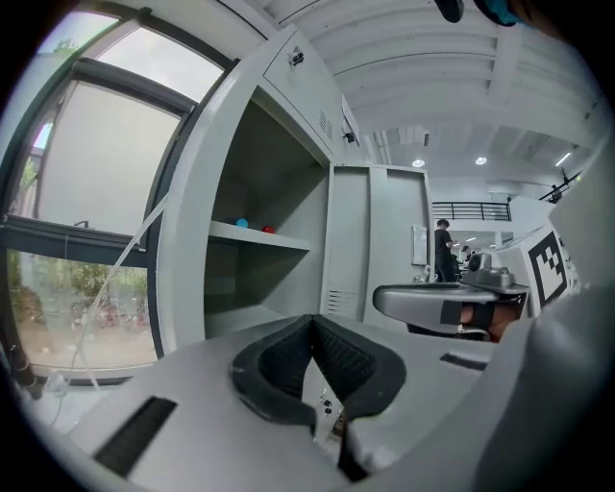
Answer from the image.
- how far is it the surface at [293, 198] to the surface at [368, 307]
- My estimate is 353 mm.
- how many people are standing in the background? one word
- One
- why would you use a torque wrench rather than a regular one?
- It lets you tighten a bolt to a set torque so you don't over- or under-tighten it.
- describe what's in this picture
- A fisheye view past a gripper shows a pale metal cabinet with a blue and a red object on its shelf, a large window on the left and a person in dark clothes in the background.
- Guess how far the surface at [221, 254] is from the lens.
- About 510 mm.
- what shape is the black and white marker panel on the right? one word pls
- Square
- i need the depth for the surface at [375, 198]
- About 312 mm from the camera.
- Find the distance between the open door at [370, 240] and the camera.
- Maybe 306 mm.
